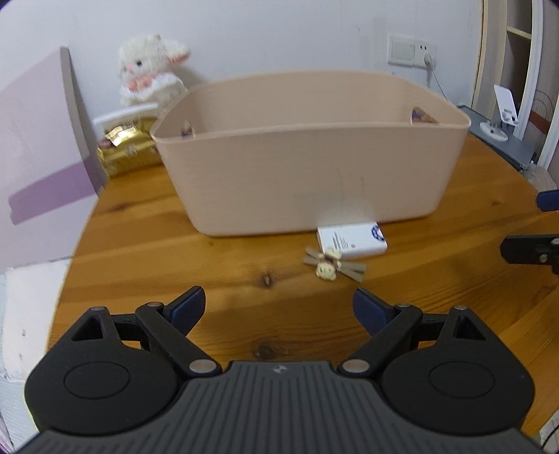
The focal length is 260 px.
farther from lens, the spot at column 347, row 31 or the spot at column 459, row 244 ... The spot at column 347, row 31.
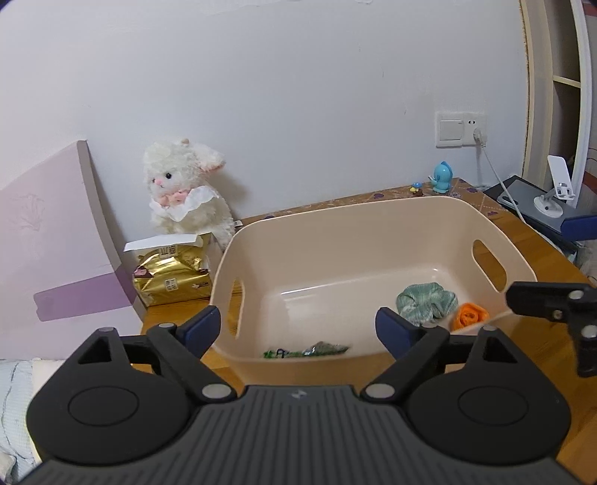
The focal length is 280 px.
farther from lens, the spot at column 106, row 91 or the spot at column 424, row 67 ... The spot at column 424, row 67.
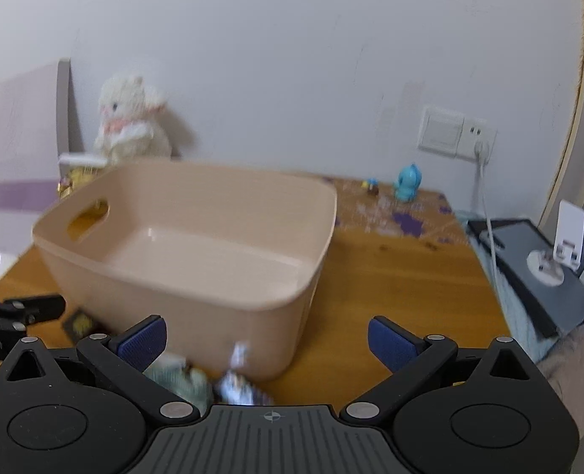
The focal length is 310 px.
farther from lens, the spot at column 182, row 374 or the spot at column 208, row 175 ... The spot at column 208, row 175.
